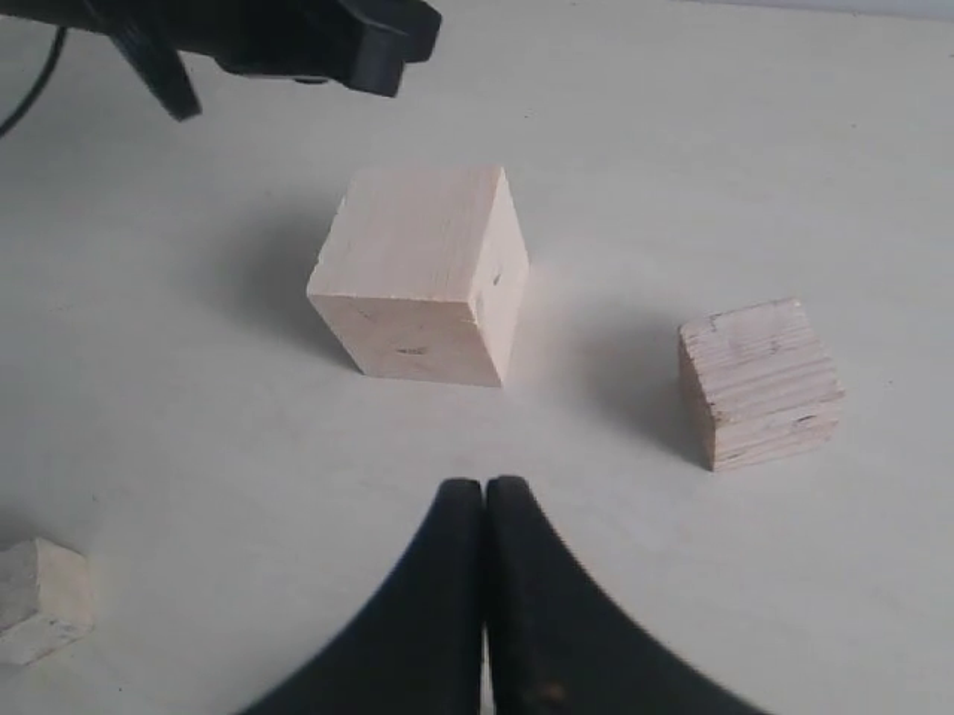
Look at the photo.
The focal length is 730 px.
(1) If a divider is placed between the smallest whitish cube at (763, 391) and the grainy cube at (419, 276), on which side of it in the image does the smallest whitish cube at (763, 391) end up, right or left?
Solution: right
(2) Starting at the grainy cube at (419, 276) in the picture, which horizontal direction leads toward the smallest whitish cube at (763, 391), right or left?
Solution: right
